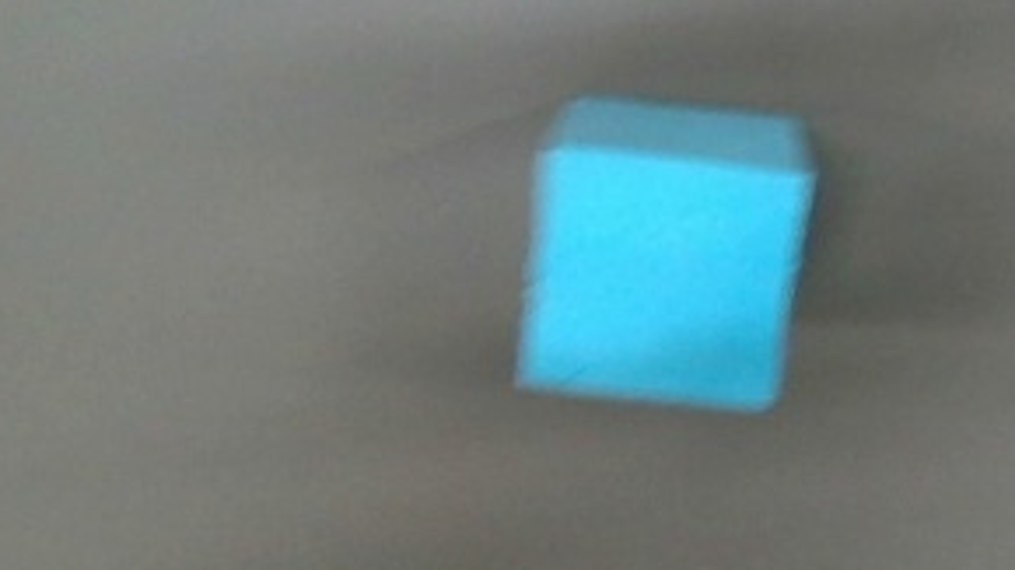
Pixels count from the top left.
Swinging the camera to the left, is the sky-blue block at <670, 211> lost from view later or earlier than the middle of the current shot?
Earlier.
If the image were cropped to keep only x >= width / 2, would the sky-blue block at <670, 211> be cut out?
No.
